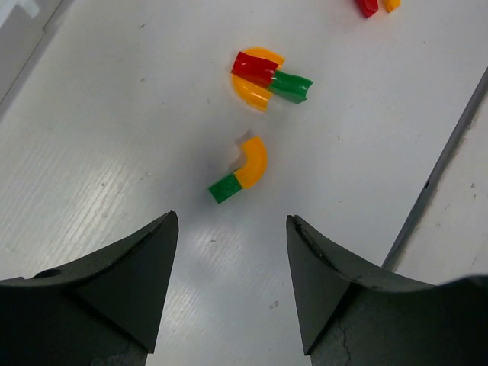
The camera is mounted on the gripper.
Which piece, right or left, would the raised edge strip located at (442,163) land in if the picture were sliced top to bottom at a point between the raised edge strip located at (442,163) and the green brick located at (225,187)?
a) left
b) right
b) right
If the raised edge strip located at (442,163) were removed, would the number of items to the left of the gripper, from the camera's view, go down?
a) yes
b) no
b) no
